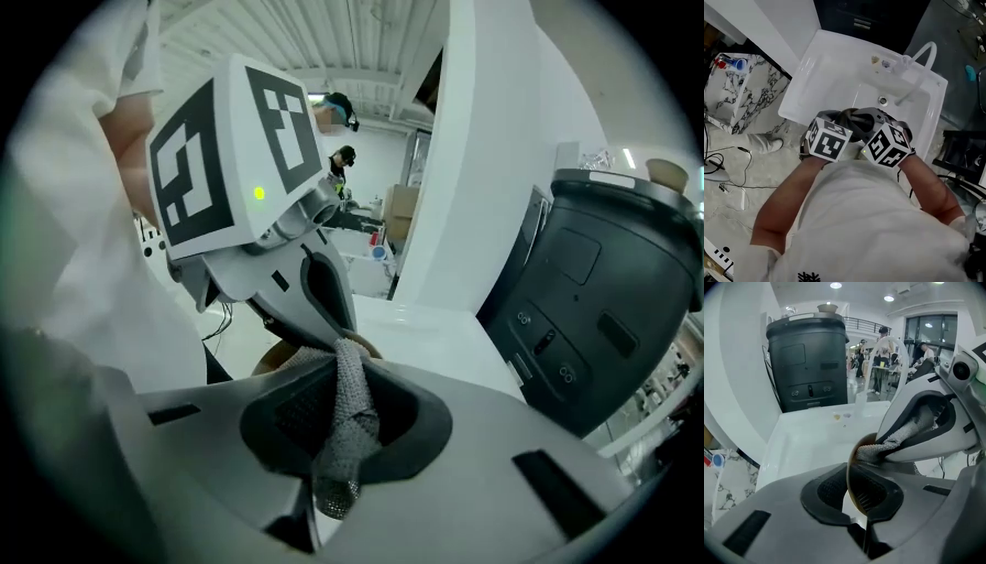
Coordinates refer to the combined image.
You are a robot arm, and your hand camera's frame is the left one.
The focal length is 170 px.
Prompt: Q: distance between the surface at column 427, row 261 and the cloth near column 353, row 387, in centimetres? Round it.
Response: 43 centimetres

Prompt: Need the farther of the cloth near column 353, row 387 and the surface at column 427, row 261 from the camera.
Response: the surface at column 427, row 261

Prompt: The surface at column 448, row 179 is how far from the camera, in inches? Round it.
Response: 14 inches

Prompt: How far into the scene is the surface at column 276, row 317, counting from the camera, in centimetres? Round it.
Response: 10 centimetres

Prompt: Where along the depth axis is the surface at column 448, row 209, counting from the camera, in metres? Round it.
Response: 0.35 metres

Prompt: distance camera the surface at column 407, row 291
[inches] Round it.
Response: 22 inches

